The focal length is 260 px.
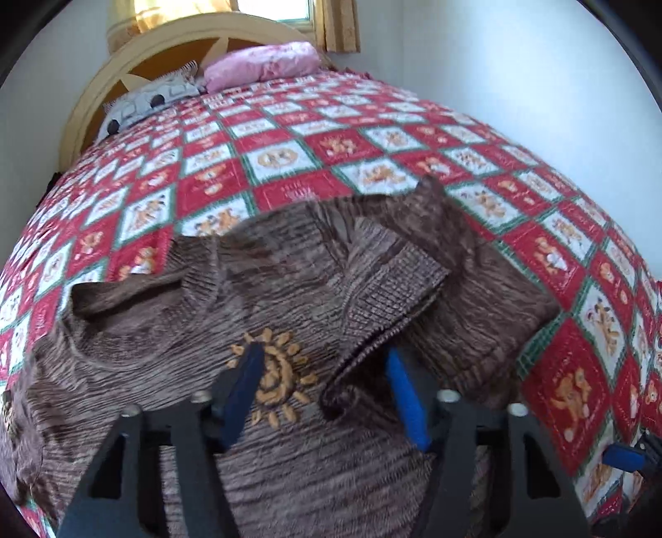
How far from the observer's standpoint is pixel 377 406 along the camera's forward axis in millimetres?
103

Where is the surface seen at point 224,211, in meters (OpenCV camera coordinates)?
(-0.103, -0.074, 0.243)

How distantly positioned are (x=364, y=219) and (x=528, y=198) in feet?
0.913

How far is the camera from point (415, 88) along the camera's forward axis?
1402mm

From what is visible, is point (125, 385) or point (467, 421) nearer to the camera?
point (467, 421)

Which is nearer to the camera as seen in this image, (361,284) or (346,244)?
(361,284)

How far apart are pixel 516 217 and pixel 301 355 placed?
0.891 feet

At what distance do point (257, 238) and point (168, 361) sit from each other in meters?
0.110

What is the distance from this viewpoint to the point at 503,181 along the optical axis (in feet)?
0.918

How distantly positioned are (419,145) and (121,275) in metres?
0.437

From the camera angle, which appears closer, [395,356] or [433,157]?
[395,356]

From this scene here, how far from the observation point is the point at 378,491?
0.288ft

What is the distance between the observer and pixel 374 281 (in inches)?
5.59

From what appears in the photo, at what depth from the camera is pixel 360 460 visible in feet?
0.324

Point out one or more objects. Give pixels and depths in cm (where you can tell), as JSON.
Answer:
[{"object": "cream headboard", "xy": [95, 99]}, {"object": "pink pillow", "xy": [265, 64]}, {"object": "brown knitted sweater", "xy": [174, 331], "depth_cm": 14.9}, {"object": "orange sun design", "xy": [275, 375], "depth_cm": 12.9}, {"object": "grey patterned pillow", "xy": [153, 99], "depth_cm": 76.4}]

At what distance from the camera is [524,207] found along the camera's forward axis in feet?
0.775

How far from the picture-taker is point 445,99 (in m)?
1.234

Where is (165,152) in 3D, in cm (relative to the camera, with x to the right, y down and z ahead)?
(-32.2, -26.6, 39.2)
